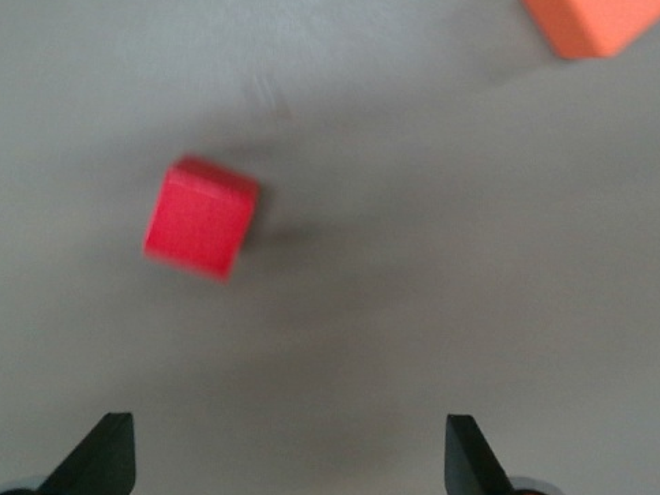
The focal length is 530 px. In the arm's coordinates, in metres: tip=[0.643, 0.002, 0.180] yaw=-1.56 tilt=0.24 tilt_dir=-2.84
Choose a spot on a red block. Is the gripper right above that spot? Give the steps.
Red block: pixel (201, 220)
Going straight down, the gripper lands at: (287, 234)
Gap right in the image ≈ -0.045 m
Gap up in the image ≈ 0.027 m
Image right, in the arm's axes = (cos(yaw), sin(yaw)) = (cos(-1.56), sin(-1.56)) = (0.011, -1.000)
Image up, in the arm's axes = (-sin(yaw), cos(yaw)) = (1.000, 0.011)
Move = gap right × image right + gap up × image up = -0.045 × (0.011, -1.000) + 0.027 × (1.000, 0.011) = (0.027, 0.045) m
Goal = tip + move = (0.643, 0.002) + (0.027, 0.045) = (0.670, 0.047) m
Distance to move = √(0.027² + 0.045²) = 0.052 m
Lined up (within 0.02 m)? 0.052 ≥ 0.02, so no
